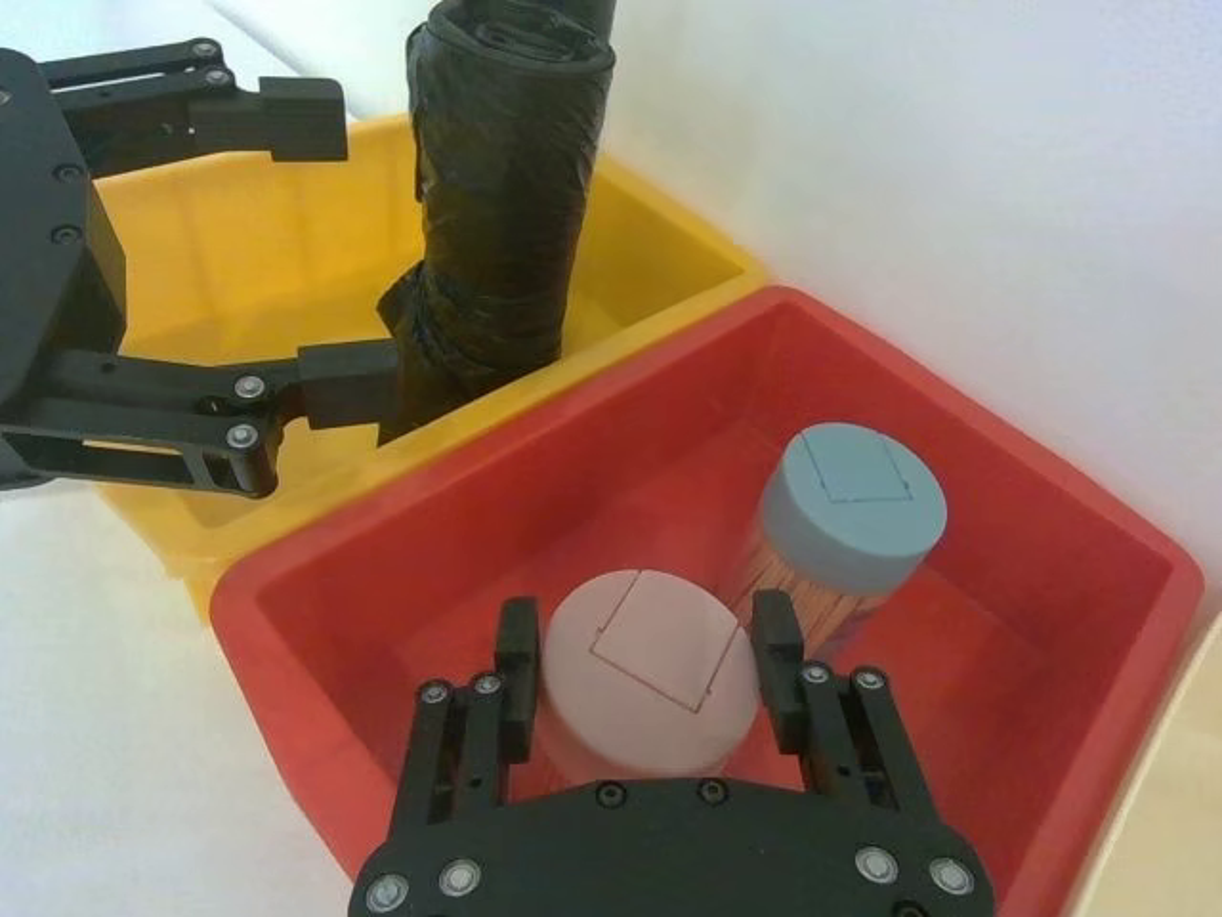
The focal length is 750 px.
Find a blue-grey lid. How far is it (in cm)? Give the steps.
Position in the image: (854, 512)
Edges: (776, 472), (930, 549)
Apparent size = √((930 - 776)² + (549 - 472)²) = 172 px
Actual size ≈ 4.5 cm
Distance = focal length · actual size / apparent size = 750 · 4.5 / 172 = 19.6 cm
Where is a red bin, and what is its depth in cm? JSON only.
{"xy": [480, 461], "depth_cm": 20.6}
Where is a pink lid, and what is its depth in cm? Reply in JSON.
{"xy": [650, 665], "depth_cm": 15.5}
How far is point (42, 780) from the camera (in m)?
0.20
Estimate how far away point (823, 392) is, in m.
0.29
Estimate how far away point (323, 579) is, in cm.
18.4
